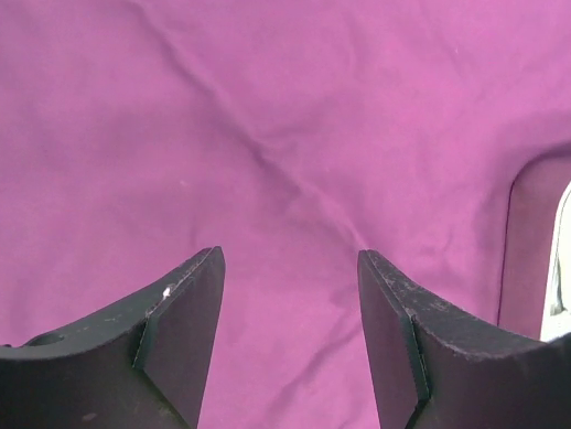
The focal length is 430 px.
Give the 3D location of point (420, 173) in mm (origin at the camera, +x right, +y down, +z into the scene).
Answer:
(78, -24, 245)

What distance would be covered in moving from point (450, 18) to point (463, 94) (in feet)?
0.135

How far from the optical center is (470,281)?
0.922 ft

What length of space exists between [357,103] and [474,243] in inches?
4.88

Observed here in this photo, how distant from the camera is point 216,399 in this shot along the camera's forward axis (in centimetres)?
26.0

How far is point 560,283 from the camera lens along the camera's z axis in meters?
0.267

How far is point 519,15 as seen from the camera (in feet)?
0.748

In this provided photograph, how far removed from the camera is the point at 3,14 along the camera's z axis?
0.569 feet

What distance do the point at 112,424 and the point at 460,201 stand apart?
235 millimetres

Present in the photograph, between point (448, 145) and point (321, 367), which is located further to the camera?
point (321, 367)

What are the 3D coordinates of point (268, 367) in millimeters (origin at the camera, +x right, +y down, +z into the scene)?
(-10, 92, 261)

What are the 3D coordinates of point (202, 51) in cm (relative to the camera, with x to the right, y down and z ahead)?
(-3.7, -7.4, 19.5)

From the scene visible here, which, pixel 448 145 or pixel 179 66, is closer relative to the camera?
pixel 179 66

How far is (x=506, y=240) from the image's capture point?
0.280m

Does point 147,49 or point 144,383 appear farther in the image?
point 147,49

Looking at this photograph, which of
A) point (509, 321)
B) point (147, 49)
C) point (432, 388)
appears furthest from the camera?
point (509, 321)

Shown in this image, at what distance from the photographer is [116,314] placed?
9.1 cm

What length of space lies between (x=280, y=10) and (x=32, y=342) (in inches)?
6.77

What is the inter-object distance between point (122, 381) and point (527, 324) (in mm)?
279

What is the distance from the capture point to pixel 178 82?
0.197 m

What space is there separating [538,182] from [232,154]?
18.7 cm

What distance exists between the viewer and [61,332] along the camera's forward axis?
82 mm

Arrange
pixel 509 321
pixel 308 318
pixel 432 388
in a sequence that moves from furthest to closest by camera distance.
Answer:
pixel 509 321 > pixel 308 318 > pixel 432 388
